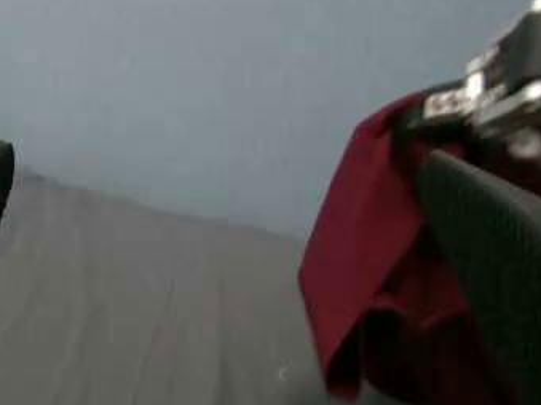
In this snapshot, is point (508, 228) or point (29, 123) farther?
point (29, 123)

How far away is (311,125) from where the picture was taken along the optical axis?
2.064 feet

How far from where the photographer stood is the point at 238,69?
2.021 feet

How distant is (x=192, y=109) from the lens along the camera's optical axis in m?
0.64

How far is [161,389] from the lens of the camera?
16.25 inches

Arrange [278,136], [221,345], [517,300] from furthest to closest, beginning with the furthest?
[278,136]
[221,345]
[517,300]

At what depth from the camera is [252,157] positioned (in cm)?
64.7

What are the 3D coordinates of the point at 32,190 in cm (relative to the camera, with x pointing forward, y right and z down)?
(58.2, -28.6, -1.0)

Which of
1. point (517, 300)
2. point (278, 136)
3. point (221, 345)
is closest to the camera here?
point (517, 300)

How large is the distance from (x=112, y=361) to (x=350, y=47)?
365 mm

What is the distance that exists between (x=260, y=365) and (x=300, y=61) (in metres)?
0.28

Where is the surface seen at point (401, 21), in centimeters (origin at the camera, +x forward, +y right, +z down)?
(58.8, 13.8, -14.8)

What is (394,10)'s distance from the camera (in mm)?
585

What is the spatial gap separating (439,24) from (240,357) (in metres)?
0.34

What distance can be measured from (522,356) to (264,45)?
0.53 metres

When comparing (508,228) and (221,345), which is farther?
(221,345)

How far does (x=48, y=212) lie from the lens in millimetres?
554

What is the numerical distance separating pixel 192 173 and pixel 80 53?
0.18m

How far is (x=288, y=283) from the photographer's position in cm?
55.0

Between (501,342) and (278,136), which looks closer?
(501,342)

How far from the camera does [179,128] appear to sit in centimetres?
64.3

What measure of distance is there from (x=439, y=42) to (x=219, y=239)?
286 mm

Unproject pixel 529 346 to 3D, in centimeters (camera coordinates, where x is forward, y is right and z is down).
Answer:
(9.7, 4.3, 1.8)
